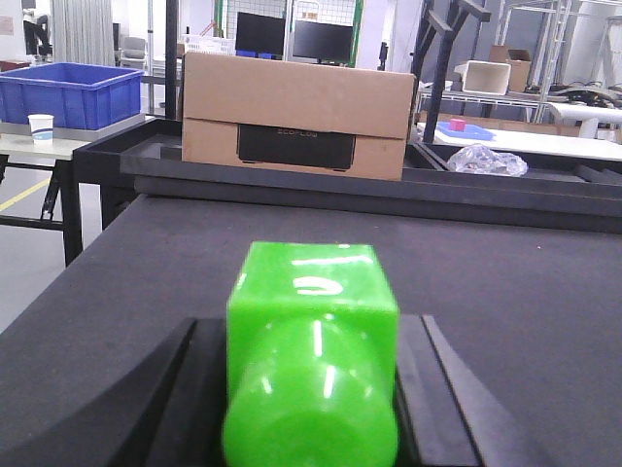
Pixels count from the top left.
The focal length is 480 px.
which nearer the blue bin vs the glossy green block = glossy green block
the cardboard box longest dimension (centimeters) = 44.7
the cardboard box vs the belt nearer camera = belt
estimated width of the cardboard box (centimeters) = 21.0
